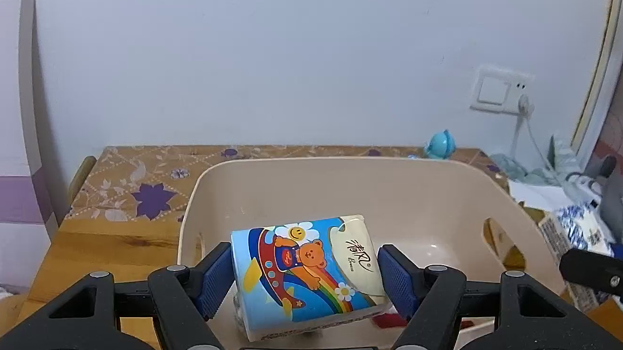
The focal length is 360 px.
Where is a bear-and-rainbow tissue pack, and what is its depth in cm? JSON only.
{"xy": [302, 276], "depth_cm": 13.5}
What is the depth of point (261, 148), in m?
0.598
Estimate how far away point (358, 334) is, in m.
0.291
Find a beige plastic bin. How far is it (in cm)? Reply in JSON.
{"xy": [428, 208], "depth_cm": 39.4}
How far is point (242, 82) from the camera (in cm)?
54.8
